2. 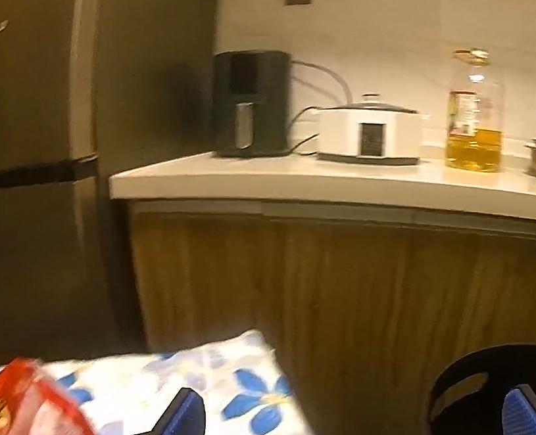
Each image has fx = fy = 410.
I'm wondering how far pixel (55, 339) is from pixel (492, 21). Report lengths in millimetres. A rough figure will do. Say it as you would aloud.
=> one thousand five hundred thirty-six millimetres
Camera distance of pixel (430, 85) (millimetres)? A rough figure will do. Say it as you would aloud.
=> one thousand one hundred fifty-seven millimetres
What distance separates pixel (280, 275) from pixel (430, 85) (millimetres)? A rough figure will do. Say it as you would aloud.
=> seven hundred ninety millimetres
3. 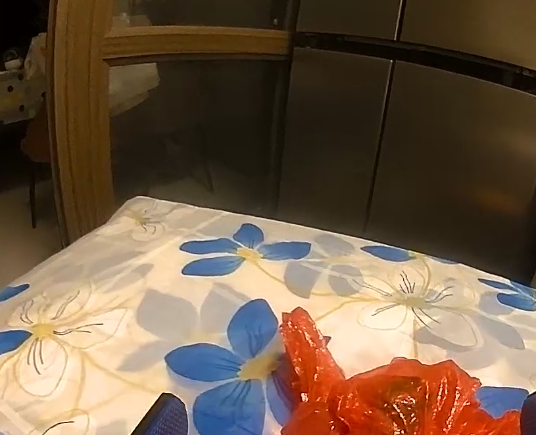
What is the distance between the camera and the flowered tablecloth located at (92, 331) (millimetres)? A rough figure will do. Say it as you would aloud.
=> two hundred twenty-three millimetres
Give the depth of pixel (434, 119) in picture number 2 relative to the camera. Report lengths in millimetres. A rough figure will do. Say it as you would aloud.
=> one thousand one hundred seventy-three millimetres
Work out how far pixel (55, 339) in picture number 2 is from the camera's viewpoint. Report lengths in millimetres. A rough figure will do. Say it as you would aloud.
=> eight hundred seventy-six millimetres
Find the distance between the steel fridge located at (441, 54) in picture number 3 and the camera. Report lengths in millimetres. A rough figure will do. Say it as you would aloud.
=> seven hundred three millimetres
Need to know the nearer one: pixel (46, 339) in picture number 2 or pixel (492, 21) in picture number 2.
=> pixel (46, 339) in picture number 2
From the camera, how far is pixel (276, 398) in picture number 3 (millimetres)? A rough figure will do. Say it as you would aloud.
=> one hundred eighty-five millimetres
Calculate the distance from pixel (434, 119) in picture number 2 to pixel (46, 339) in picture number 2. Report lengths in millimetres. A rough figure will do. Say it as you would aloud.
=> one thousand two hundred sixty-two millimetres
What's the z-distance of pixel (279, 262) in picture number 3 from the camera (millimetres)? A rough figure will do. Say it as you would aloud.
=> three hundred eleven millimetres
